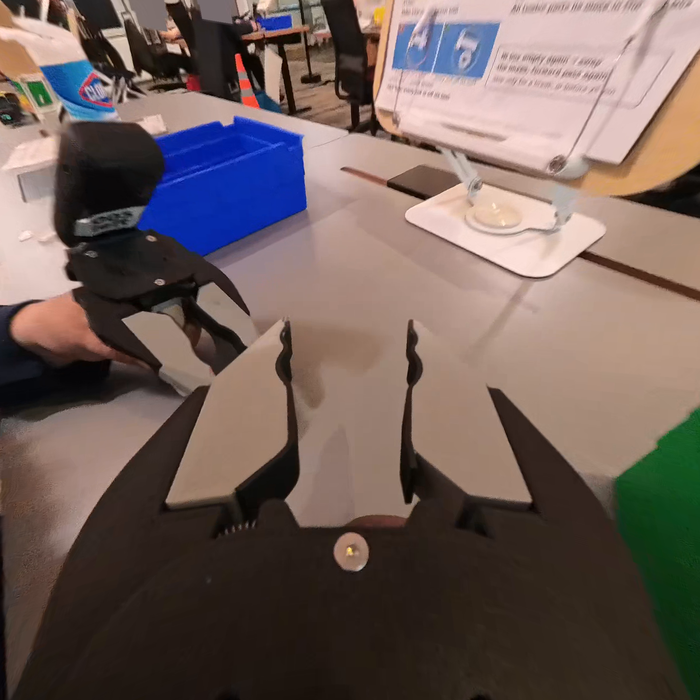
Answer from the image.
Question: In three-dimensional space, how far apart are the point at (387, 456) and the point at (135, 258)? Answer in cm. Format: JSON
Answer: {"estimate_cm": 23.4}

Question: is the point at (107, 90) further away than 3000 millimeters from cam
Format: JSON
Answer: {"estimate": false}

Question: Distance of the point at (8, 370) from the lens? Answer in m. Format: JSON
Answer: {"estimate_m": 0.240}

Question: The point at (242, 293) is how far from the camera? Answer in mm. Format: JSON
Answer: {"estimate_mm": 364}

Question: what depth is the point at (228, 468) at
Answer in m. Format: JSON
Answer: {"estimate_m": 0.067}

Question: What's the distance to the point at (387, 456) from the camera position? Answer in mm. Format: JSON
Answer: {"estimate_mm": 222}

